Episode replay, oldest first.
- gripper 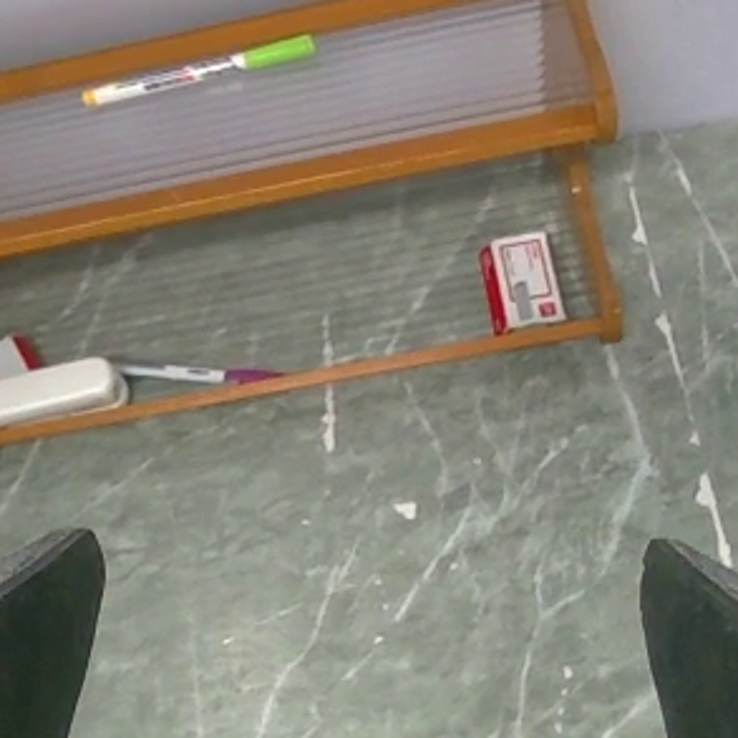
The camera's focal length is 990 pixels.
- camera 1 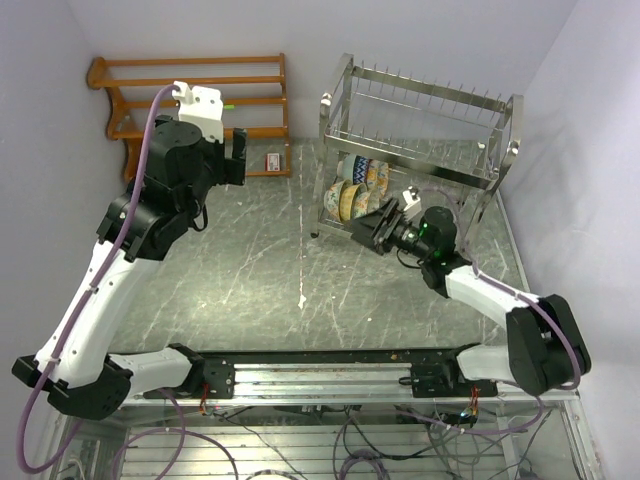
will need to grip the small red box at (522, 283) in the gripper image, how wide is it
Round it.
It's about 2 inches across.
